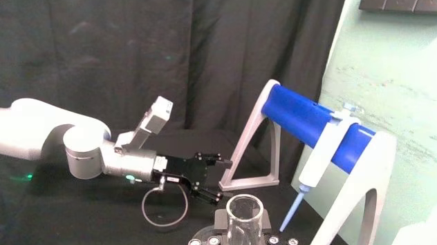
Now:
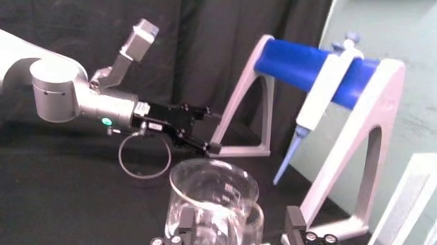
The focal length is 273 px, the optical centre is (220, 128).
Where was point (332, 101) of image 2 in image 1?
[332, 161]
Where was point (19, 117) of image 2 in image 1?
[50, 160]
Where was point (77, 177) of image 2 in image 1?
[106, 225]
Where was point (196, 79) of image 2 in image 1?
[207, 104]
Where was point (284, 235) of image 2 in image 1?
out of view
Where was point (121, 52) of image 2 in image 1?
[142, 127]
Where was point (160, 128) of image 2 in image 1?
[177, 180]
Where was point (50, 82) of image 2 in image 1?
[81, 151]
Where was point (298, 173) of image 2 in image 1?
[305, 203]
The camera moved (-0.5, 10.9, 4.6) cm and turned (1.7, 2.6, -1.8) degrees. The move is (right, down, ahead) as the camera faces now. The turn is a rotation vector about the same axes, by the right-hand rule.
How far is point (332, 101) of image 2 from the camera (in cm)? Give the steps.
Same point in image 1: (332, 161)
Lens distortion: small
With the camera's turn undone = (332, 161) rotated by (-1.7, -2.6, 1.8) degrees = (317, 172)
Disparity in y = 172 − 101 = 71 px
Pixels from centre = 172 − 128 = 44 px
Depth = (focal length × move down − pixels from centre × move ahead) ÷ disparity = (273 × 10.9 − 44 × 4.6) ÷ 71 = (2975.7 − 202.4) ÷ 71 = 2773.3 ÷ 71 = 39.1 cm
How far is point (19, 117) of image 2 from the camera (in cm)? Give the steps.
Same point in image 1: (50, 160)
Lens distortion: small
With the camera's turn undone = (50, 160) rotated by (-1.7, -2.6, 1.8) degrees = (31, 164)
Disparity in y = 164 − 117 = 47 px
Pixels from centre = 164 − 128 = 36 px
Depth = (focal length × move down − pixels from centre × move ahead) ÷ disparity = (273 × 10.9 − 36 × 4.6) ÷ 47 = (2975.7 − 165.6) ÷ 47 = 2810.1 ÷ 47 = 59.8 cm
